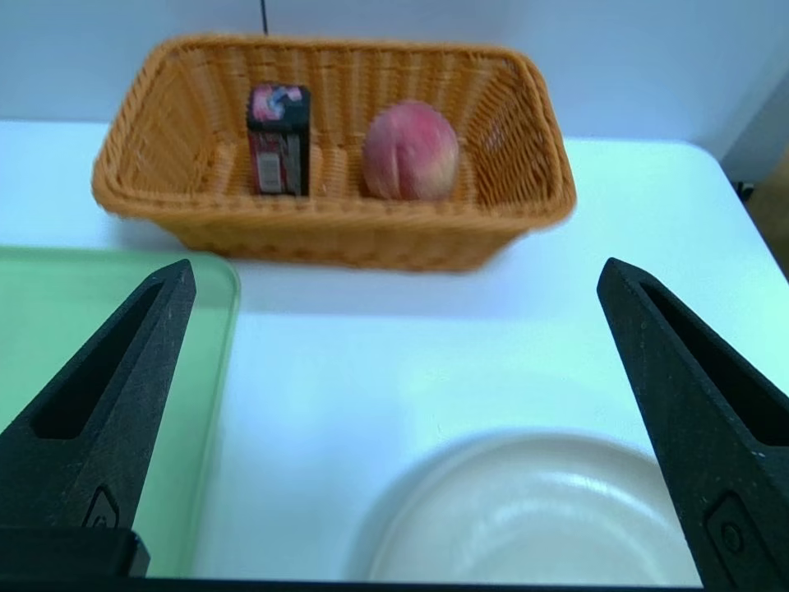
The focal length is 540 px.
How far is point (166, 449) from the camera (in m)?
0.312
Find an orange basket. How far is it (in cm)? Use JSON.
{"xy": [170, 171], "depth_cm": 39.5}
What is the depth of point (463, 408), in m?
0.334
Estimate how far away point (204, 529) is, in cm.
28.6
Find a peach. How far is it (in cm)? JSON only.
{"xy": [412, 141], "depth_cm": 35.7}
